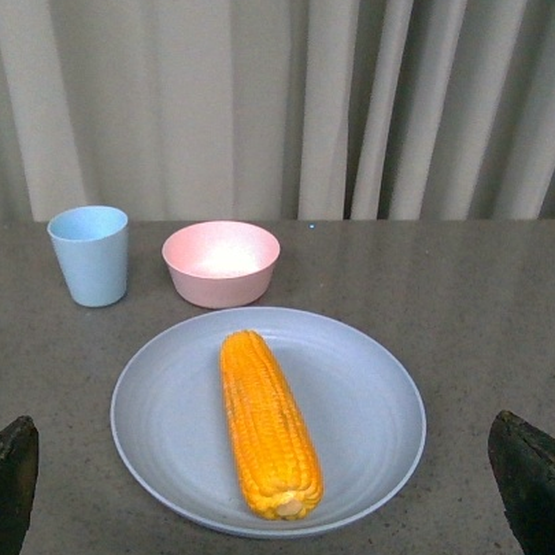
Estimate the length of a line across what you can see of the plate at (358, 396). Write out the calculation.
True size ≈ 21.5 cm
Edge pixels: (111, 422), (425, 422)
Size in the image = 425 − 111 = 314 px
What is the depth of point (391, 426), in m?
0.389
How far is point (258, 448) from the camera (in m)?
0.334
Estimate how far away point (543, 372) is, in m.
0.460
